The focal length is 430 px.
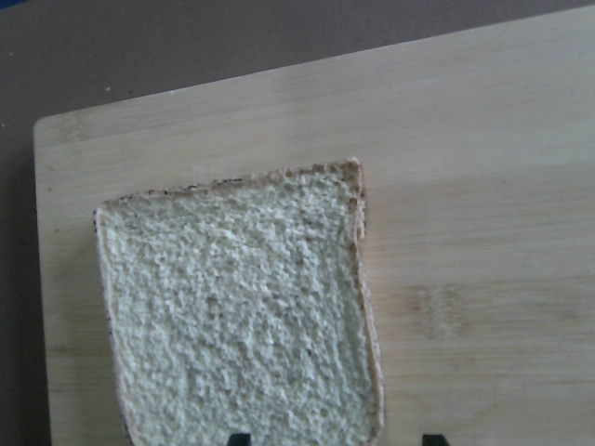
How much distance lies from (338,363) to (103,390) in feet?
0.369

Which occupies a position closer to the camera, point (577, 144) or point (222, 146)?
point (577, 144)

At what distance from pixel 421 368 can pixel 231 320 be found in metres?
0.076

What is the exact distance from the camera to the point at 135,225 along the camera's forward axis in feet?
0.604

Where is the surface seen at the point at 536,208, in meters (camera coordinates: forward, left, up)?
(0.152, -0.084, 0.005)

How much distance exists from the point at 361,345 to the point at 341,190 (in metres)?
0.059

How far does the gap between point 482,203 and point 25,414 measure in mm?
244

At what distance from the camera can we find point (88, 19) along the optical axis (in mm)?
226

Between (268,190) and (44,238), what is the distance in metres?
0.119

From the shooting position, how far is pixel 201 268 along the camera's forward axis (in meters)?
0.177

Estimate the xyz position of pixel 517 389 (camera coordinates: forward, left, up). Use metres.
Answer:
(0.152, -0.077, -0.060)

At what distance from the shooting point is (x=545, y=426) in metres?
0.149

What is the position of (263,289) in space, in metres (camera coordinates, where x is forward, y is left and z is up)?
(0.170, 0.014, -0.027)

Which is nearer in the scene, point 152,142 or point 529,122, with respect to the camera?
point 529,122

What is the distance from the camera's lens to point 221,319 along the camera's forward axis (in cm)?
17.4

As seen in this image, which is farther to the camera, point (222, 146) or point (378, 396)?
point (222, 146)

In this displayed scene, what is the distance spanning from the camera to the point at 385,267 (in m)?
0.165

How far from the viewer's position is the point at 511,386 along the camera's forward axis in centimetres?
15.2

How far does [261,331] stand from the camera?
170 mm

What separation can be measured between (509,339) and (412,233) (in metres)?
0.050

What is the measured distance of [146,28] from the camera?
0.215 m
